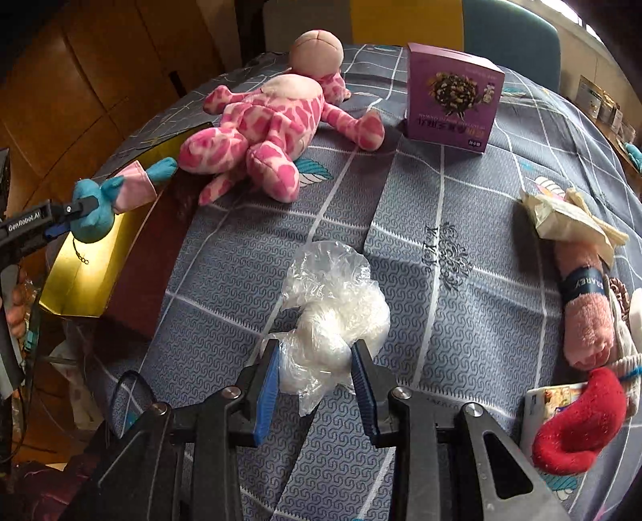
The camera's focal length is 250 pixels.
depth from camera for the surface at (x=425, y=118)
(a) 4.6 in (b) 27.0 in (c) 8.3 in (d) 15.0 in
c

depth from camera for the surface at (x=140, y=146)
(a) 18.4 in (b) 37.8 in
a

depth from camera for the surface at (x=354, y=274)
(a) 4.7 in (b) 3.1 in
a

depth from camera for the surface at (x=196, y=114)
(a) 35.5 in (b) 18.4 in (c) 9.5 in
b

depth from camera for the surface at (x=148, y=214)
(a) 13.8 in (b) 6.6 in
b

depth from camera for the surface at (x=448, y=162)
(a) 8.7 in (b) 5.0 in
a

